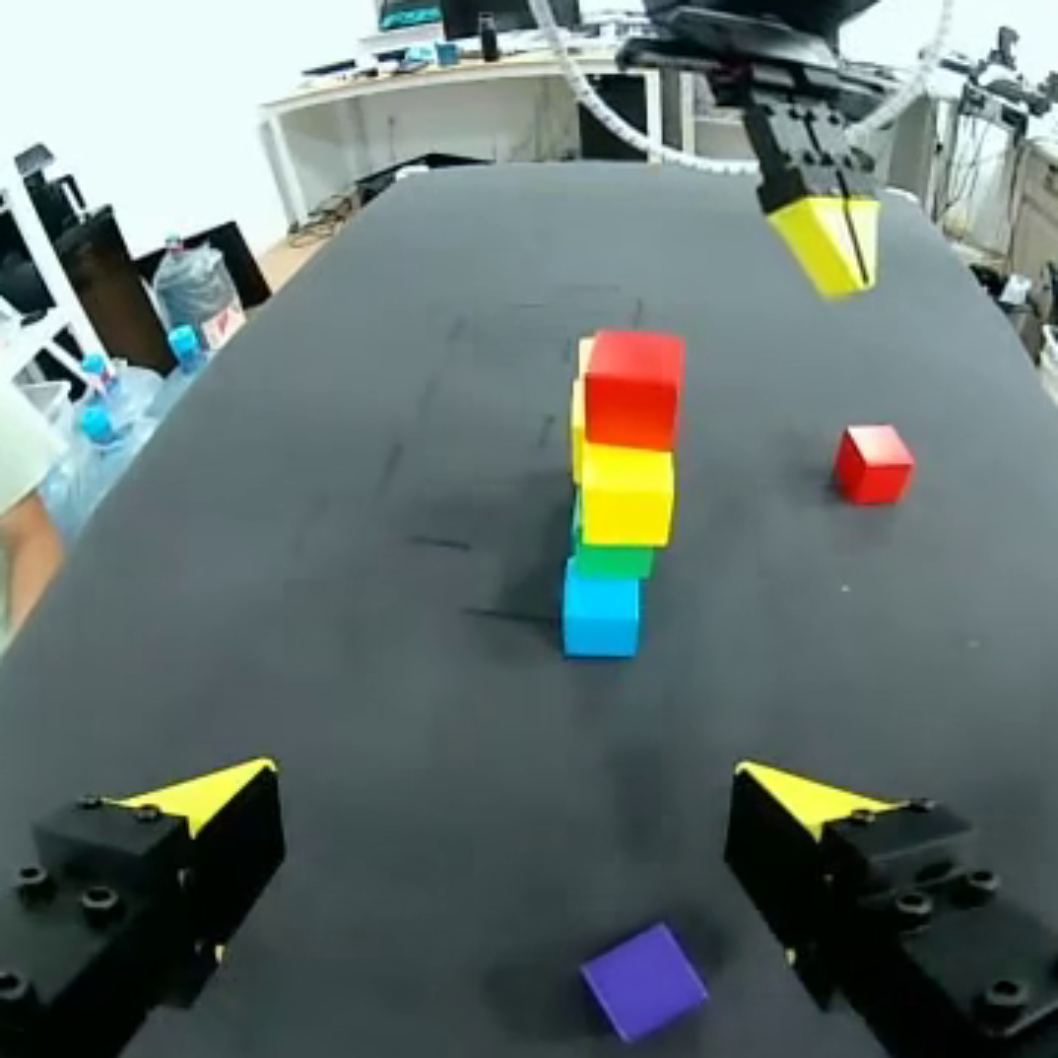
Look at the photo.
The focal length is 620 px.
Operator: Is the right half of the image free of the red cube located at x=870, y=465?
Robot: No.
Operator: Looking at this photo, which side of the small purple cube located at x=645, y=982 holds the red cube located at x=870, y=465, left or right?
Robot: Right.
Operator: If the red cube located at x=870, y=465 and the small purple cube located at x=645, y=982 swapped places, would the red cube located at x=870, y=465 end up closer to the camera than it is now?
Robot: Yes.
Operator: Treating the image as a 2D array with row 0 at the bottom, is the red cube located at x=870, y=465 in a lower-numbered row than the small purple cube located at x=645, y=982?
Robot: No.
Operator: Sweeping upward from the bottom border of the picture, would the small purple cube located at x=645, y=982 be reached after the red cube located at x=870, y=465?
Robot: No.
